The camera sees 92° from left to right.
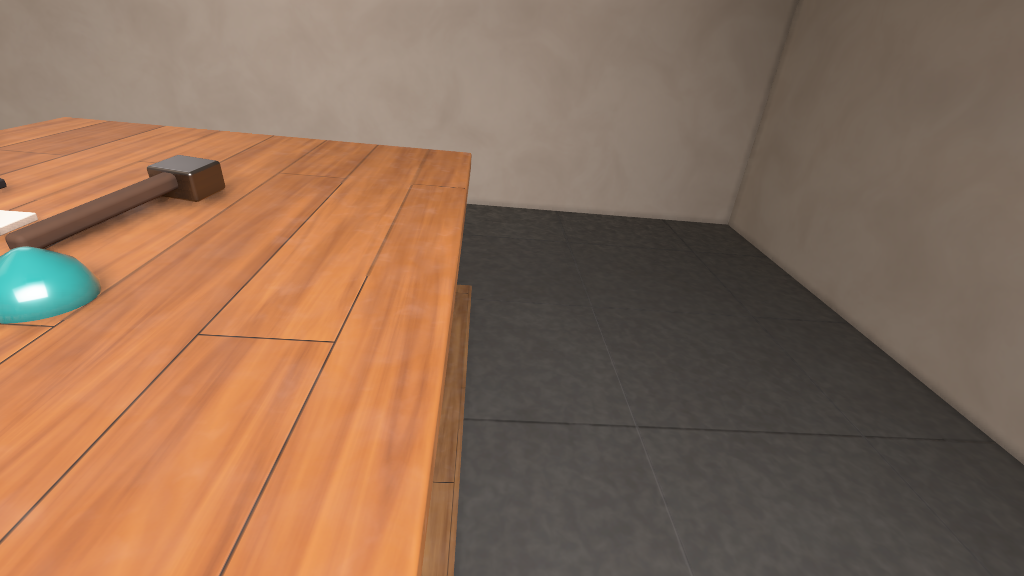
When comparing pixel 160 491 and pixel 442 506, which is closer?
pixel 160 491

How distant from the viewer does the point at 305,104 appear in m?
3.177

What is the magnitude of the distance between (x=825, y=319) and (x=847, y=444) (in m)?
0.986

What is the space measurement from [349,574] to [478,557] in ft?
3.305

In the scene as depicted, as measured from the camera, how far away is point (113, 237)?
0.648 metres

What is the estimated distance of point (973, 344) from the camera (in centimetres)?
184.2

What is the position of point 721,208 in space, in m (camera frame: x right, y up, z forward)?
(1.540, 0.584, 3.629)

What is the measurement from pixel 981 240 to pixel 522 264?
1895 millimetres

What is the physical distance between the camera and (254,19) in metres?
2.946

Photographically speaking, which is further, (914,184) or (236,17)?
(236,17)

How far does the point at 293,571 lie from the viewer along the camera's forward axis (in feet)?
0.940

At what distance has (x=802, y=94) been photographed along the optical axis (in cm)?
292.6

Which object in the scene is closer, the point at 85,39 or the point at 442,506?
the point at 442,506

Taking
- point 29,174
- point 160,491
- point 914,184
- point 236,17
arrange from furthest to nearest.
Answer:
1. point 236,17
2. point 914,184
3. point 29,174
4. point 160,491

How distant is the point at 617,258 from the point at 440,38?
5.676ft

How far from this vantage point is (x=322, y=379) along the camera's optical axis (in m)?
0.438

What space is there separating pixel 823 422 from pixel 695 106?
2.285m

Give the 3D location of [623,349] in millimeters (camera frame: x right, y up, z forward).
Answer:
(461, -254, 2040)

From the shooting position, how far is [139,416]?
1.245ft

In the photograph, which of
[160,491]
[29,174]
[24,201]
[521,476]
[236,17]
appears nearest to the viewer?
[160,491]

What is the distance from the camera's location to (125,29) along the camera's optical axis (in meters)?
2.941

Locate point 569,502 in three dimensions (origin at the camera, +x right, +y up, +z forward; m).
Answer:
(0.156, -0.583, 1.341)

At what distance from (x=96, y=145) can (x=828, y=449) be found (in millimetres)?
2158
